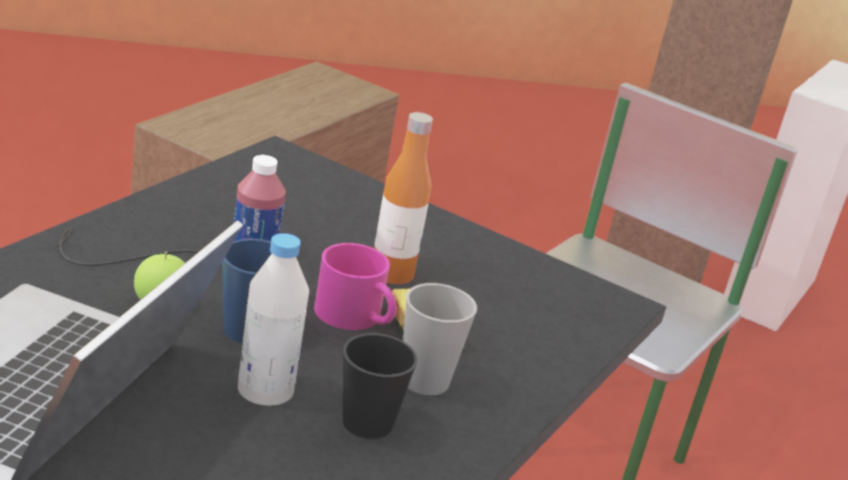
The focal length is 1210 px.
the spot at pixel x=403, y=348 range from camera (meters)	1.33
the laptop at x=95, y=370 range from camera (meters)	1.12
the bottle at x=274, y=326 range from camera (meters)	1.29
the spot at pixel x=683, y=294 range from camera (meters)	2.73
